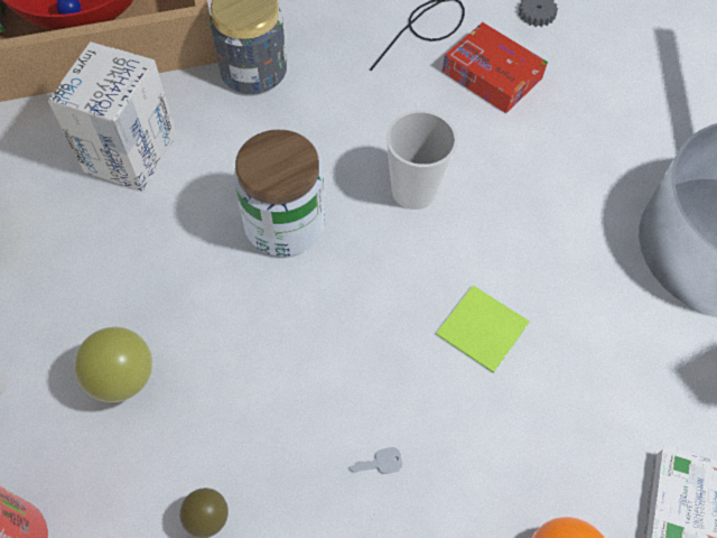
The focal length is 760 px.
Less than 50 centimetres from the camera: is that where the ball at (68, 7) is? Yes or no?
No
Judging from the image, how far is the box at (494, 66) from the ball at (68, 7) (centimetres)? A rough figure will do. Digits only.
50
In this photo, does the box at (494, 66) lie less than 200 centimetres from the point the shot was taken from? Yes or no?
Yes
I want to know how far pixel (645, 478) is from the jar at (280, 192). I need it in centimetres. A rough figure will do. Digits only.
40
How far is pixel (484, 64) from me, looking through this camera (centimetres)? A rough figure will do. Digits only.
85
Say the depth of the jar at (280, 192). I need it in centimetres. A rough figure will do. Digits only.
67
I need to know: is pixel (65, 10) nearer the camera than pixel (425, 183) is? Yes or no?
No
Estimate the real-world distance between pixel (369, 147) and pixel (425, 183). I need it in centimetres. A rough figure will do. Digits only.
12
